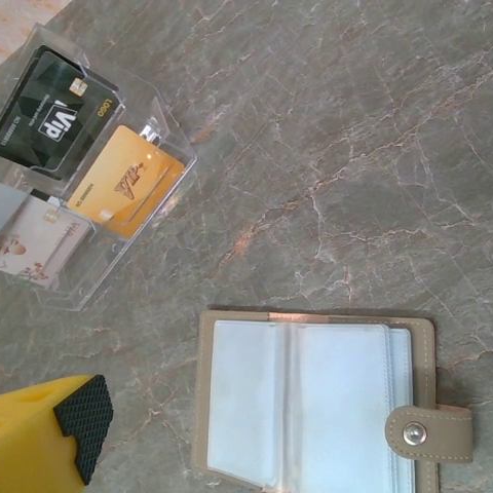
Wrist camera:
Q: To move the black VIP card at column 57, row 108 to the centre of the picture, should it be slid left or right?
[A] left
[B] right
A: [B]
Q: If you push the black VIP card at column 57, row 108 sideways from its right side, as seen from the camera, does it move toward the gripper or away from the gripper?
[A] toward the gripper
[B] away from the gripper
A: [B]
